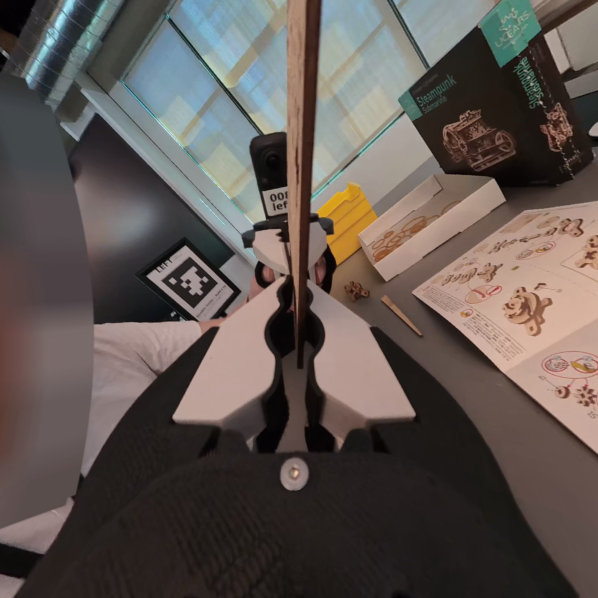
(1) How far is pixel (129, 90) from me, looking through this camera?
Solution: approximately 96.4 in
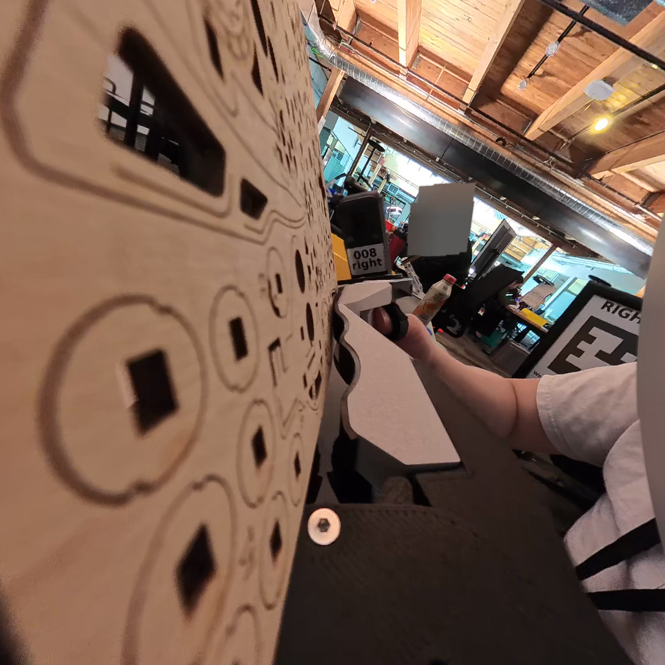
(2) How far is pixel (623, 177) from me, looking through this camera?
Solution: approximately 170.7 in
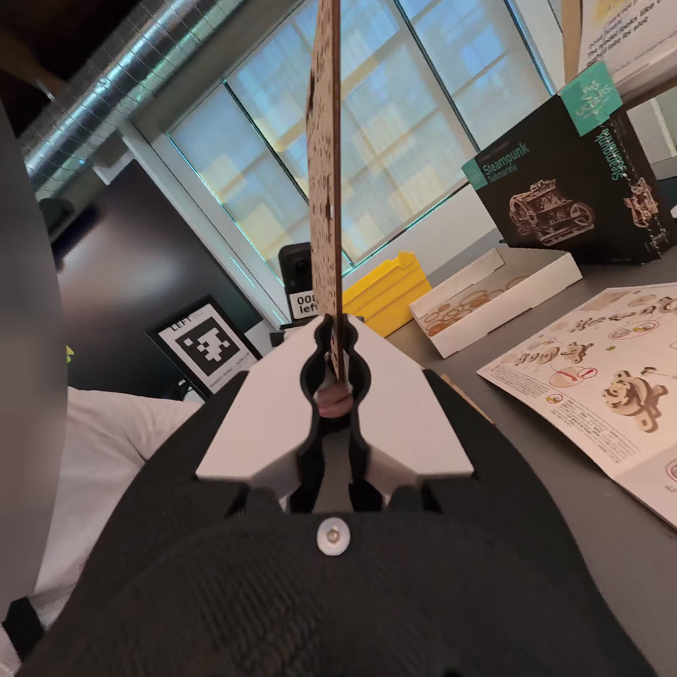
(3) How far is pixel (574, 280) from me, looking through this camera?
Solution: approximately 12.1 in
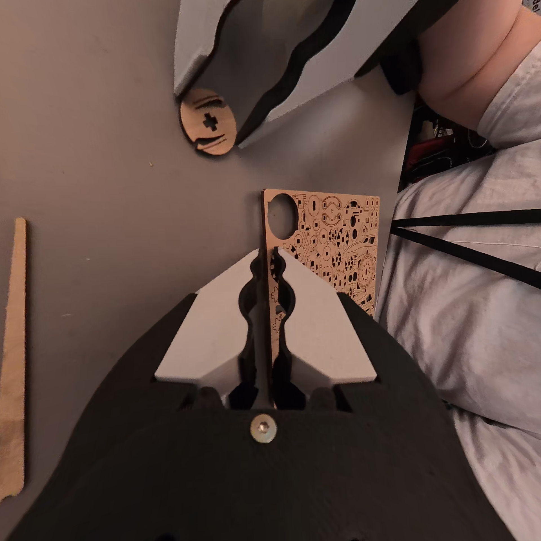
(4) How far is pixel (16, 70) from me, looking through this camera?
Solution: approximately 3.0 in
